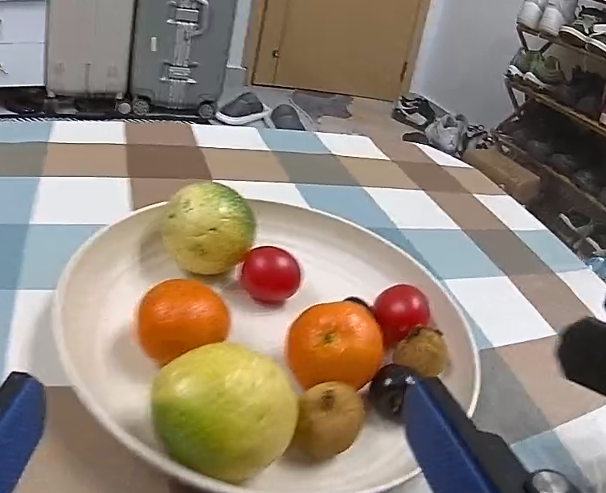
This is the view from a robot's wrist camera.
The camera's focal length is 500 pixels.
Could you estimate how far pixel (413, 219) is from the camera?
39.3 centimetres
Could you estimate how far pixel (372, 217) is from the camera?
37.9 centimetres
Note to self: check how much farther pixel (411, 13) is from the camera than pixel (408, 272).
203.7 centimetres
